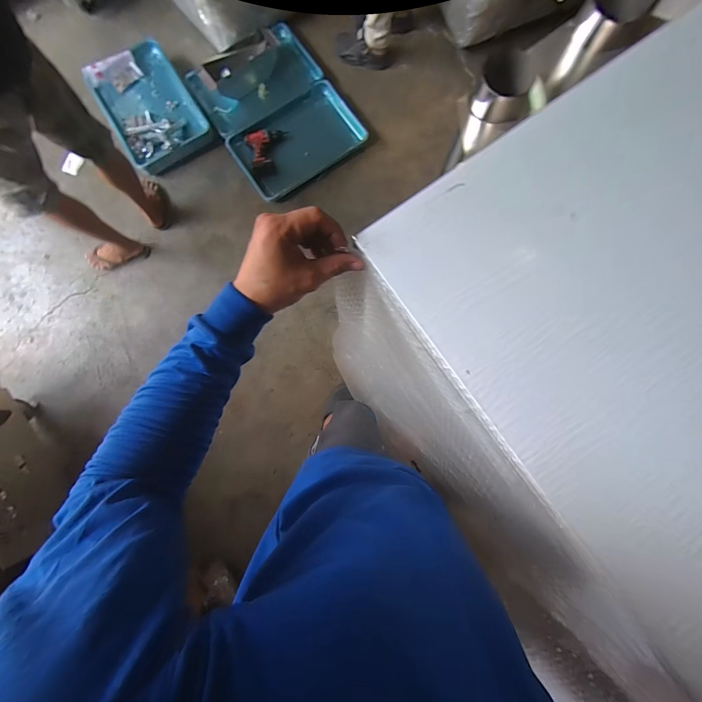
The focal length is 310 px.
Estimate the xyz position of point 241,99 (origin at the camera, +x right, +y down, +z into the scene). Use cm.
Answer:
(-52.8, -121.0, 151.2)

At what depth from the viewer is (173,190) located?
1496 mm

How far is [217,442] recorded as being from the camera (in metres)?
1.325

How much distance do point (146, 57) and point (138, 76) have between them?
9.2cm

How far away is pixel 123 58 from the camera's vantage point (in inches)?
56.64

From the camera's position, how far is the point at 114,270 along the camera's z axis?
139.8 cm

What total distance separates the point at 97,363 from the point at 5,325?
0.426 m

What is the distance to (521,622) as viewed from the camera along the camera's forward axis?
635 mm

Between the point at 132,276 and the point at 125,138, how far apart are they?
0.620 metres

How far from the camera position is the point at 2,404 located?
43.59 inches

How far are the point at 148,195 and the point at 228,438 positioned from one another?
3.650 ft

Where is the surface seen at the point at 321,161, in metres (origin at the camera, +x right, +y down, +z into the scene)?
(-0.140, -0.902, 1.496)

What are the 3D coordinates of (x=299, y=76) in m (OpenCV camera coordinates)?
(-0.247, -1.327, 1.518)

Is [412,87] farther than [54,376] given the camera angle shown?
Yes

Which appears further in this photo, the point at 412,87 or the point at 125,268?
the point at 412,87

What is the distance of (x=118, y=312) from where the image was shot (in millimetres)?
1405

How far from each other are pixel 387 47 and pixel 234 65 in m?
0.725

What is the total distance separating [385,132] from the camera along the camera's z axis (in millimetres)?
1687

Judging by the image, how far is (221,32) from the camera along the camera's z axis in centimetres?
142.0

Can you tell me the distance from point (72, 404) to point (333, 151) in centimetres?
162.9

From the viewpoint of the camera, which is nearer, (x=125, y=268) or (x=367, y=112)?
(x=125, y=268)
